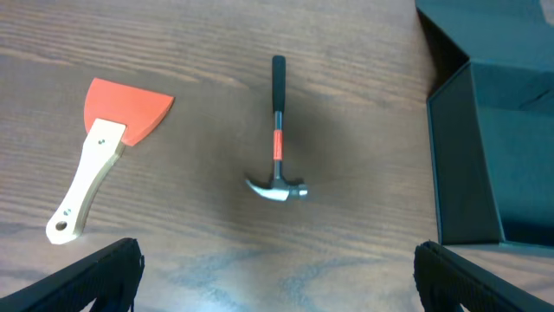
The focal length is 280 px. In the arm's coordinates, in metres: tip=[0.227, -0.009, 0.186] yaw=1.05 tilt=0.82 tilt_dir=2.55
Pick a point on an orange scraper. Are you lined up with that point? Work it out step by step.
Orange scraper: at (125, 109)
Going straight down, the gripper lands at: (262, 260)
Error right in the picture ≈ -0.159 m
Error up in the picture ≈ 0.157 m
Picture right, in the arm's axes = (cos(yaw), sin(yaw)) = (cos(1.05), sin(1.05)) = (0.498, 0.867)
Picture up, in the arm's axes = (-sin(yaw), cos(yaw)) = (-0.867, 0.498)
Move = error right × picture right + error up × picture up = -0.159 × (0.498, 0.867) + 0.157 × (-0.867, 0.498) = (-0.215, -0.060) m
New position = tip + move = (0.227, -0.009) + (-0.215, -0.060) = (0.012, -0.069) m
Length of the move = √((-0.215)² + (-0.060)²) = 0.223 m
Lined up (within 0.02 m)? 0.223 ≥ 0.02, so no
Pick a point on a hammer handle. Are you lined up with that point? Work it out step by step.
Hammer handle: at (278, 61)
Going straight down, the gripper lands at: (262, 260)
Error right in the picture ≈ 0.012 m
Error up in the picture ≈ 0.234 m
Picture right, in the arm's axes = (cos(yaw), sin(yaw)) = (cos(1.05), sin(1.05)) = (0.498, 0.867)
Picture up, in the arm's axes = (-sin(yaw), cos(yaw)) = (-0.867, 0.498)
Move = error right × picture right + error up × picture up = 0.012 × (0.498, 0.867) + 0.234 × (-0.867, 0.498) = (-0.197, 0.127) m
New position = tip + move = (0.227, -0.009) + (-0.197, 0.127) = (0.030, 0.118) m
Length of the move = √((-0.197)² + 0.127²) = 0.234 m
Lined up (within 0.02 m)? 0.234 ≥ 0.02, so no
